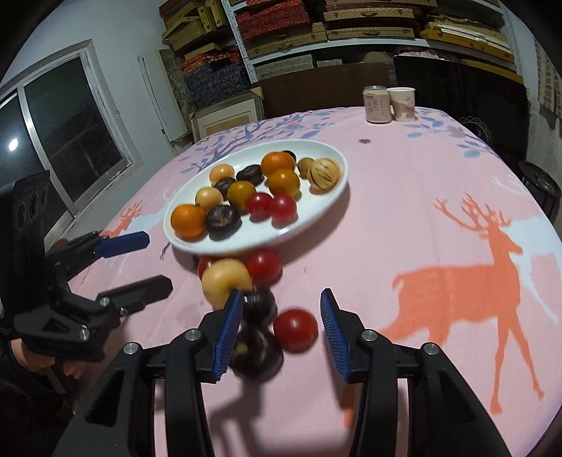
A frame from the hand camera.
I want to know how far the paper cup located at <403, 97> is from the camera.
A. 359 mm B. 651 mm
A. 359 mm
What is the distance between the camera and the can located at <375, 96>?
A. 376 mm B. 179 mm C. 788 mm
A. 376 mm
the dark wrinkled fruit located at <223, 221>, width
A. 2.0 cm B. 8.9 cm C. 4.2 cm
C. 4.2 cm
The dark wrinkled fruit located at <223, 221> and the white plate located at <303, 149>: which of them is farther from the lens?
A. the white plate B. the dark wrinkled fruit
A. the white plate
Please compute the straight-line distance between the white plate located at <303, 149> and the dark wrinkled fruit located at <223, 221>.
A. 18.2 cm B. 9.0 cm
A. 18.2 cm
